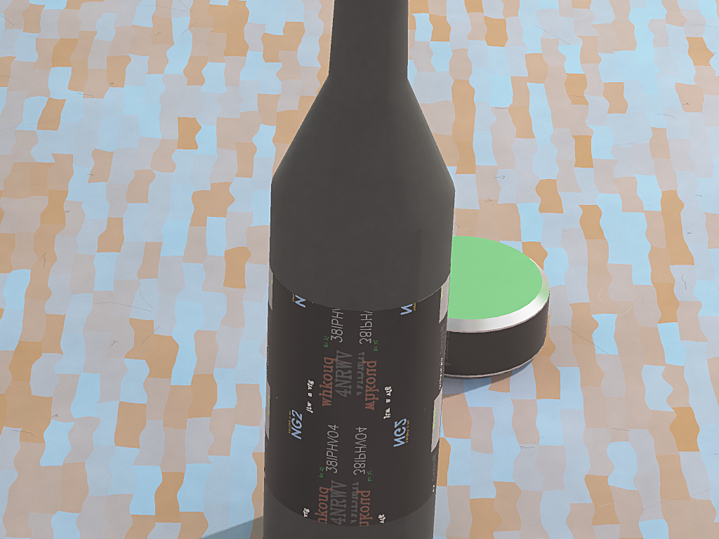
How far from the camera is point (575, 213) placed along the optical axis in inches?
59.55

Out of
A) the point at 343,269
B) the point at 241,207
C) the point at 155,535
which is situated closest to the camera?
the point at 343,269

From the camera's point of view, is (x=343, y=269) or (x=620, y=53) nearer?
(x=343, y=269)

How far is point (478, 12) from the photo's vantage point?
170.9 centimetres

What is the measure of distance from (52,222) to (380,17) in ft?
1.394

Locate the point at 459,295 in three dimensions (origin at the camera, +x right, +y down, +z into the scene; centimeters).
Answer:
(4.9, 1.3, 137.3)

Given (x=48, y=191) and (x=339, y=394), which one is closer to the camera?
(x=339, y=394)

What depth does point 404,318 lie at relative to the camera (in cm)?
115.5

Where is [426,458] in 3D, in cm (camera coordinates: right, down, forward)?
(2.9, 8.1, 120.8)

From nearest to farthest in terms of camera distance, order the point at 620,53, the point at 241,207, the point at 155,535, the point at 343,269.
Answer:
the point at 343,269 < the point at 155,535 < the point at 241,207 < the point at 620,53

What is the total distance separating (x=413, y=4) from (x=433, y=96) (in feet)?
0.382

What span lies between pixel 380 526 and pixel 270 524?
0.177 feet

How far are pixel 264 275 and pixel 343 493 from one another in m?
0.271

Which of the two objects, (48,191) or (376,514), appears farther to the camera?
(48,191)

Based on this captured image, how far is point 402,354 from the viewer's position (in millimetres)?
1165

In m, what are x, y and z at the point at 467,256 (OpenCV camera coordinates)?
(0.054, -0.006, 1.405)

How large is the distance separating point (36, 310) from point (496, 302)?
0.763 ft

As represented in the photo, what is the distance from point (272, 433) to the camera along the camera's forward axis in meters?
1.208

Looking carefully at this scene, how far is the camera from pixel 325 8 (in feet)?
5.600

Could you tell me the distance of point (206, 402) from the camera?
4.429ft

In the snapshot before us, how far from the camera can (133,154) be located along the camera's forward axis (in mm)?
1548

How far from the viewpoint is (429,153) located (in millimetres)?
1140

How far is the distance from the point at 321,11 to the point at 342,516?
1.850 feet
